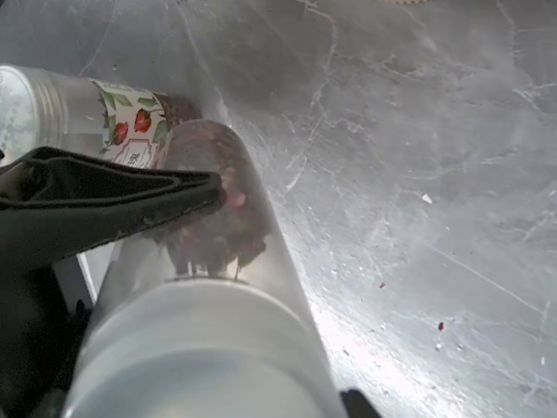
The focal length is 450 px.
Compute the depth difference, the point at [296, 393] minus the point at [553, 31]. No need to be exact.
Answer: -201mm.
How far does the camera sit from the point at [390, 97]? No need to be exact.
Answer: 313mm.
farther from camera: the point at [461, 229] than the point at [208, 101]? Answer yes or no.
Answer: No.
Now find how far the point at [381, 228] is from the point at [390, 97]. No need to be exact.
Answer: 81mm.
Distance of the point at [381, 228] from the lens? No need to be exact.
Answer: 322mm.
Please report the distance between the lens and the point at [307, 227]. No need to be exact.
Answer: 341mm.
